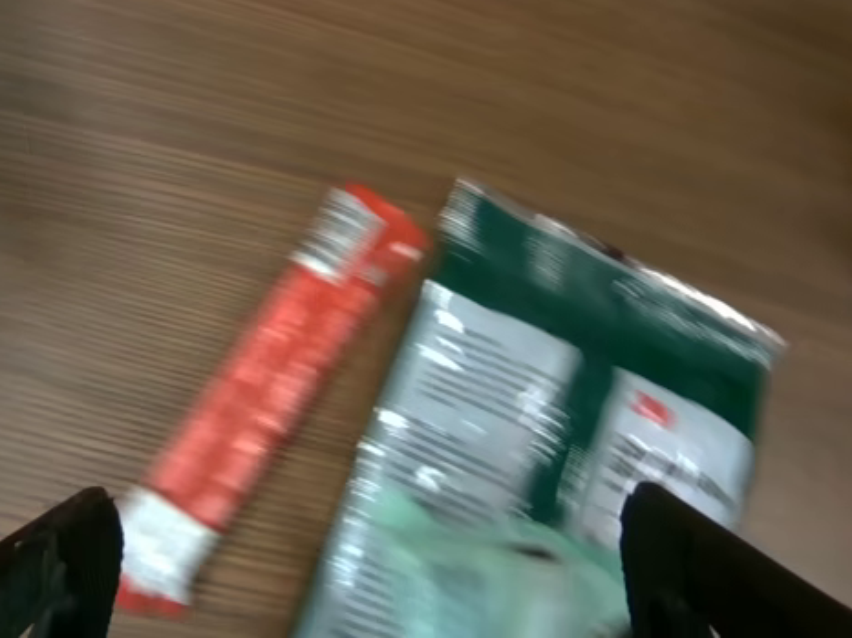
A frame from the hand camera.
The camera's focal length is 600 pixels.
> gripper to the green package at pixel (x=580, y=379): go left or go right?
right
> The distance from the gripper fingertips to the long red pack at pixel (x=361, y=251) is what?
13.2 centimeters
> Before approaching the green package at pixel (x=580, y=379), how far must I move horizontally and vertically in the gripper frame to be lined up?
right: 7.5 centimeters / down: 4.6 centimeters
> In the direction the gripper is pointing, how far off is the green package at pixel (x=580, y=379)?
11.3 centimeters
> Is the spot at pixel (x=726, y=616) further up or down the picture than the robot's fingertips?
down
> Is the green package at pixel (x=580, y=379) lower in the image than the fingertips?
no
